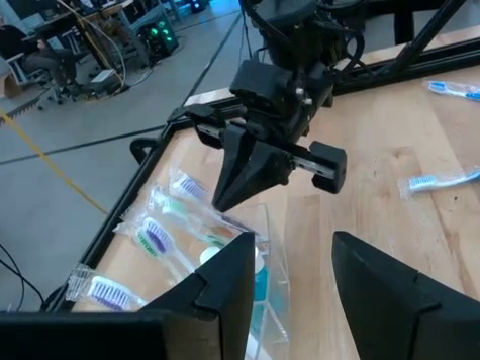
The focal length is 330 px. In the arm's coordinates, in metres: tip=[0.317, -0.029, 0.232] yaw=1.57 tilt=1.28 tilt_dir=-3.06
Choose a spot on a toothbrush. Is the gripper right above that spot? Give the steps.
Toothbrush: pixel (425, 182)
Where the gripper would land: below the picture
Error right in the picture ≈ 0.146 m
Error up in the picture ≈ 0.264 m
Picture right, in the arm's axes = (cos(yaw), sin(yaw)) = (cos(1.57), sin(1.57)) = (0.001, 1.000)
Picture up, in the arm's axes = (-sin(yaw), cos(yaw)) = (-1.000, 0.001)
Move = error right · picture right + error up · picture up = 0.146 · (0.001, 1.000) + 0.264 · (-1.000, 0.001) = (-0.264, 0.146) m
New position = tip + move = (0.317, -0.029) + (-0.264, 0.146) = (0.053, 0.117) m
Length of the move = √((-0.264)² + 0.146²) = 0.302 m
Lined up (within 0.02 m)? 0.302 ≥ 0.02, so no
